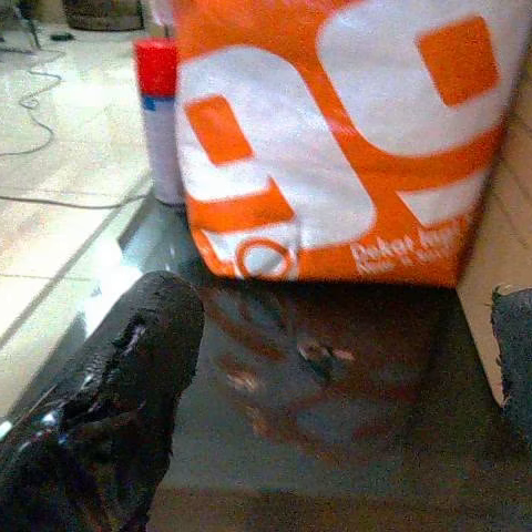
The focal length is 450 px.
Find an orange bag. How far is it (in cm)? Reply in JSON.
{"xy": [340, 121], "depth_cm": 33.9}
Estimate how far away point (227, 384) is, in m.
0.347
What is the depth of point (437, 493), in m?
0.287
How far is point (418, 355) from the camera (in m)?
0.376
